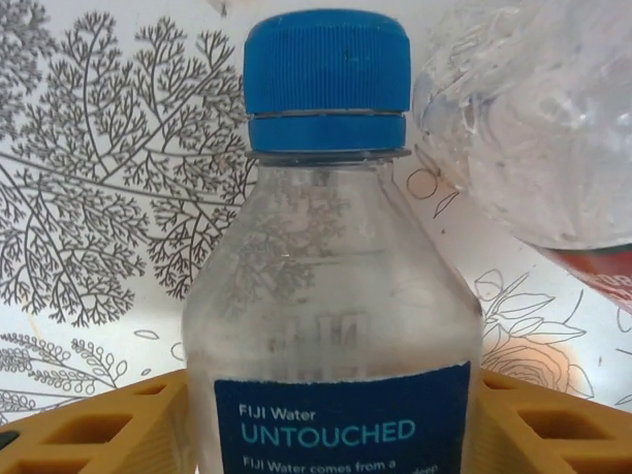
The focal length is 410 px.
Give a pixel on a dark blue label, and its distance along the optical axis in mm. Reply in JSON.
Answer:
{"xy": [345, 427], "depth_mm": 63}

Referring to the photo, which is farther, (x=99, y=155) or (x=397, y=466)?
(x=99, y=155)

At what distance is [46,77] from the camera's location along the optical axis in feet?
0.313

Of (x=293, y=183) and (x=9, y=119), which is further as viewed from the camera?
(x=9, y=119)

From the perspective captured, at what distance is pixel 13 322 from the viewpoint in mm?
109

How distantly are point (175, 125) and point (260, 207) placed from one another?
4.2cm

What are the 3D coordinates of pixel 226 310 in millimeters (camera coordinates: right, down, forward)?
(-15, 12, 68)

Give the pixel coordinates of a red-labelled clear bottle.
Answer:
(568, 144)

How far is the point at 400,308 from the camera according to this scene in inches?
2.59

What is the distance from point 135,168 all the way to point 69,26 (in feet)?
0.115

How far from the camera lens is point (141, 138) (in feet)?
0.330

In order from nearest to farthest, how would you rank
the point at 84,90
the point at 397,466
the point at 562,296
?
the point at 397,466, the point at 84,90, the point at 562,296

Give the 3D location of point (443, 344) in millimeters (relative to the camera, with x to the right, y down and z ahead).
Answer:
(21, 18, 67)

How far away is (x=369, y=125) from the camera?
0.069 meters

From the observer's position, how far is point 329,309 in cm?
6.4

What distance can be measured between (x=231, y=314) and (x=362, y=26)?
0.171 feet

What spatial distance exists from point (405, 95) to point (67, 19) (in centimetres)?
8.0

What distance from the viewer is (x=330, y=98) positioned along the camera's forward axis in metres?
0.066

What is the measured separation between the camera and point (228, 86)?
0.100m
